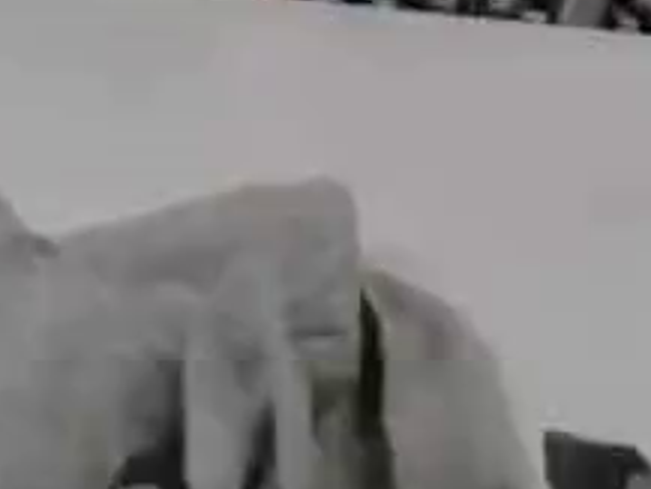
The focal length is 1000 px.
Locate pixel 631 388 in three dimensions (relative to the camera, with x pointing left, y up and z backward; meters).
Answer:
(-0.091, -0.043, -0.293)

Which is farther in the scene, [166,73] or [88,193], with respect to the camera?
[166,73]

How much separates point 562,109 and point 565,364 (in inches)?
8.63

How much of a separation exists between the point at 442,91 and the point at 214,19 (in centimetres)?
13.3

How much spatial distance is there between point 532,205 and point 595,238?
31 mm

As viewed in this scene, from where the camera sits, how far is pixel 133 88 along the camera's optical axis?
0.437 metres

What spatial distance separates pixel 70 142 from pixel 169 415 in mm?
177

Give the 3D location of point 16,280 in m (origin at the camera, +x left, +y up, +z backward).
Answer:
(0.085, -0.010, -0.275)

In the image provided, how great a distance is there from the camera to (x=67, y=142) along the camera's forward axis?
1.262ft

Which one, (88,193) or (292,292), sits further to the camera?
(88,193)

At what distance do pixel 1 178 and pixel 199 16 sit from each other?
21.2 cm

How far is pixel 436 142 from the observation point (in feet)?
1.411

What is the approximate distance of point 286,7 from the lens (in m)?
0.565

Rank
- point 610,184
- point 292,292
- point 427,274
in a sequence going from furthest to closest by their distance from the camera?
point 610,184
point 427,274
point 292,292

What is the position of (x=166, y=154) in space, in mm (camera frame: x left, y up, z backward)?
(61, 34, -385)

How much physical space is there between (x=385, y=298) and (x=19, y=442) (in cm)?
10.6

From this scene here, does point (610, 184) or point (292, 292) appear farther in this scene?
point (610, 184)

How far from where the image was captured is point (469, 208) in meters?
0.383

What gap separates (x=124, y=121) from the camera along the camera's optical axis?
1.338 ft

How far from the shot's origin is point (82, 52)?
1.521 ft

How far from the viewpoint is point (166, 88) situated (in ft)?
1.450

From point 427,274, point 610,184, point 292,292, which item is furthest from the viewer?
point 610,184

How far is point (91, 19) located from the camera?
1.660ft
